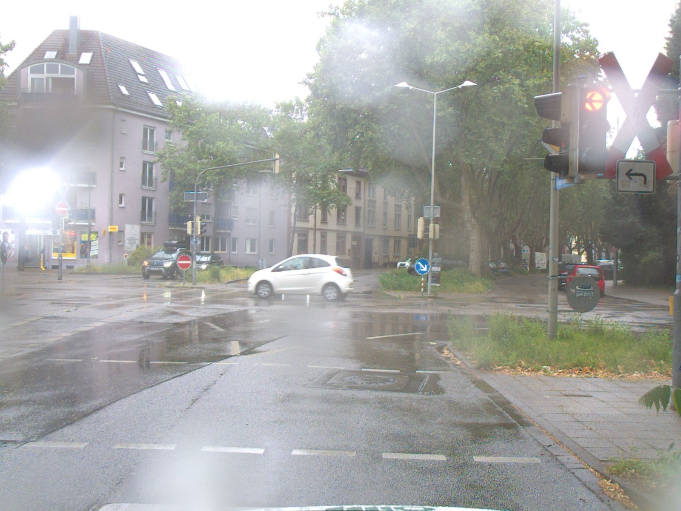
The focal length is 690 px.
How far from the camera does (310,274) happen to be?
22763mm

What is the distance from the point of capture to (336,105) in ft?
122

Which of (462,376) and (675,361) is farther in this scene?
(675,361)

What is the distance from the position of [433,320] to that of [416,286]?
4990mm

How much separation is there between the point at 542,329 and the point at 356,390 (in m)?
5.17

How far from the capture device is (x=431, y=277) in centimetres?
2974

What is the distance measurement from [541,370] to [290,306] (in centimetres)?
1028

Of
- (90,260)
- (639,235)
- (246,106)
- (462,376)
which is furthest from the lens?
(246,106)

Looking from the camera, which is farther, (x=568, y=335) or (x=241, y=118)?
(x=241, y=118)

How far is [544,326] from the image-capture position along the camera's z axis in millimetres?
11757

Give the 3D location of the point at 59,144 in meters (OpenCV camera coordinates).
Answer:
(-21.13, -7.98, 51.78)

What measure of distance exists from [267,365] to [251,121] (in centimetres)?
4748

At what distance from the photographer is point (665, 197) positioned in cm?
4073

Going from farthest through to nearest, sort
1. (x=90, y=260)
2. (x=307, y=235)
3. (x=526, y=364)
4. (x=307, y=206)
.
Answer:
(x=307, y=235)
(x=307, y=206)
(x=90, y=260)
(x=526, y=364)

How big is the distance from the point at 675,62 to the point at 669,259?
3974 cm

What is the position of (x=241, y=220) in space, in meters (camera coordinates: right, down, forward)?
(-9.59, -3.21, 66.24)

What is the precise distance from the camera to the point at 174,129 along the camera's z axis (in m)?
58.5

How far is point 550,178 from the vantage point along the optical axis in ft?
23.9

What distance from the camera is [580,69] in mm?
7059

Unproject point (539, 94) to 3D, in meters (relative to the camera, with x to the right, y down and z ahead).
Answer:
(2.08, -1.60, 7.16)

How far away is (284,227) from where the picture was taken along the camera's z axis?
72291 millimetres

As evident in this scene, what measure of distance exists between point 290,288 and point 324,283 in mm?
1177

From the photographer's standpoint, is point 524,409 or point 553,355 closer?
point 524,409
